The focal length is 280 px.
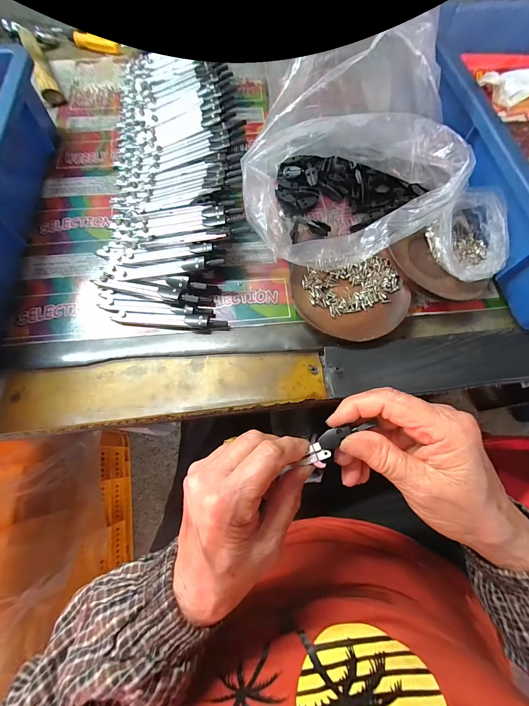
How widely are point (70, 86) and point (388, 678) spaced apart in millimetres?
704

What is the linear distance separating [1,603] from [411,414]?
51.1cm

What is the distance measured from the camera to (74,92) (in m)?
0.395

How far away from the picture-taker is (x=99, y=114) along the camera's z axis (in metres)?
0.385

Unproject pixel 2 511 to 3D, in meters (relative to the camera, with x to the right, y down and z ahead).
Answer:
(-0.366, 0.221, 0.394)

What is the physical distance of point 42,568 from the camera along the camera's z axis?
0.445 metres

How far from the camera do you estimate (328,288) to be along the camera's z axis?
11.19 inches

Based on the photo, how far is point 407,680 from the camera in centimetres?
16.4

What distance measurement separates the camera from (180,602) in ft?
0.529

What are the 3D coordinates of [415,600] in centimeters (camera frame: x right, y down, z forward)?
(12.7, 20.9, 23.8)

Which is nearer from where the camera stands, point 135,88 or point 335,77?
point 335,77

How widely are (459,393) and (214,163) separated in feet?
3.230

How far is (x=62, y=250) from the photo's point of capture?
307mm

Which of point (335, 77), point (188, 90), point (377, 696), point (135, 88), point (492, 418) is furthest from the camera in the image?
point (492, 418)

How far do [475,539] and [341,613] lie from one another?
4.73 inches

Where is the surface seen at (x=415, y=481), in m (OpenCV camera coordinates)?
(0.090, 0.077, 0.168)

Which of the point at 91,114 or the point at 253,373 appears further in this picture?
the point at 91,114

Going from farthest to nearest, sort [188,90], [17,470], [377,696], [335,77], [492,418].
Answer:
[492,418] → [17,470] → [188,90] → [335,77] → [377,696]

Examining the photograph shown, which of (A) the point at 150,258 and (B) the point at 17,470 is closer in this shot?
(A) the point at 150,258

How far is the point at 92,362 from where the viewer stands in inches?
10.35

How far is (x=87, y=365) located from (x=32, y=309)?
8.9cm

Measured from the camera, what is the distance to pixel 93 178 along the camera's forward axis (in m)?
0.345

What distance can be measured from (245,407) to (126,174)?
0.302 metres
